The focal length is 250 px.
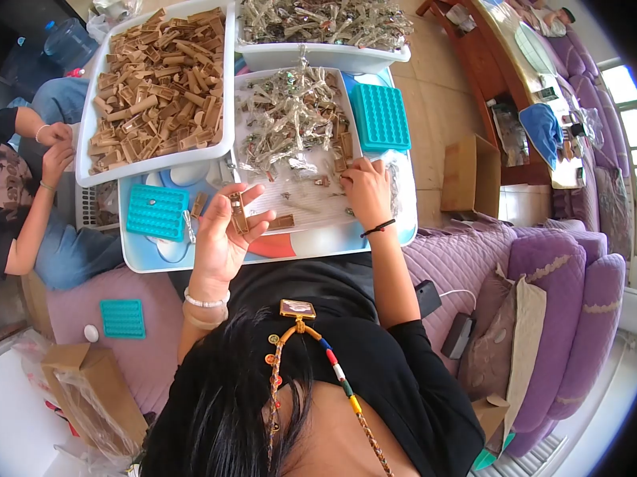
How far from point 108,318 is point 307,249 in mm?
514

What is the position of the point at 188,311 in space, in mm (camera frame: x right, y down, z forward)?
(-171, 98, 282)

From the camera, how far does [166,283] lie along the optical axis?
47.9 centimetres

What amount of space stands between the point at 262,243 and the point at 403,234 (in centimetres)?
26.3

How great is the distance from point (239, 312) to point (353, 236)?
0.820 feet

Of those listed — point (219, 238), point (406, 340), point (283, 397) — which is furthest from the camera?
point (406, 340)

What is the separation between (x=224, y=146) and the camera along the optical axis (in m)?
0.292

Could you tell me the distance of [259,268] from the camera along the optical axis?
425 millimetres

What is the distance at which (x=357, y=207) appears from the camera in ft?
1.192

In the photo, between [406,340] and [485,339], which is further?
[485,339]

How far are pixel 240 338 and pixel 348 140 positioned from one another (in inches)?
14.46

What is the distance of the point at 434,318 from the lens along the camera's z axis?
576 mm

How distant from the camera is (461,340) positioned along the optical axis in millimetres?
561

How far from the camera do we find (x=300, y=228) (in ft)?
1.376

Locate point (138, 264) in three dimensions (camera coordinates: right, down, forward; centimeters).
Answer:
(-34.3, 4.9, 37.4)

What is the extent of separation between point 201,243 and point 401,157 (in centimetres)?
39.8

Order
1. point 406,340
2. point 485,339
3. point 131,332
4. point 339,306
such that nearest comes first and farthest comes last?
1. point 406,340
2. point 339,306
3. point 131,332
4. point 485,339

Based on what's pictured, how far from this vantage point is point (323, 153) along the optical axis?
422 millimetres

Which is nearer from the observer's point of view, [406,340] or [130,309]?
[406,340]

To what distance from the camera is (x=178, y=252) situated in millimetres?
389

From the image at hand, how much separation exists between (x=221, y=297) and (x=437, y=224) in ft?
3.503

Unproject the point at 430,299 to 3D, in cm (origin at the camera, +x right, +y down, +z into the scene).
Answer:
(27.2, 14.3, 53.1)

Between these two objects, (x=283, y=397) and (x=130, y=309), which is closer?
(x=283, y=397)
